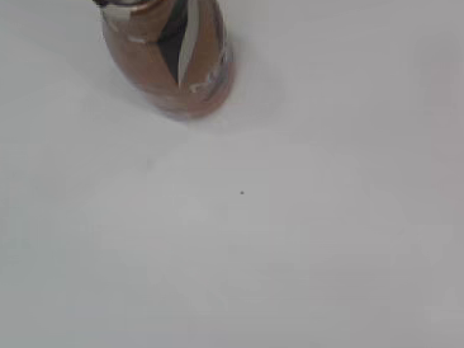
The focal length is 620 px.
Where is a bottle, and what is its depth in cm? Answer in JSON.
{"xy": [164, 26], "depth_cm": 25.8}
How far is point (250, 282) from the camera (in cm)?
38.6
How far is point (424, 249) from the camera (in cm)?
38.7
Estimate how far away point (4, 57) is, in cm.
37.9
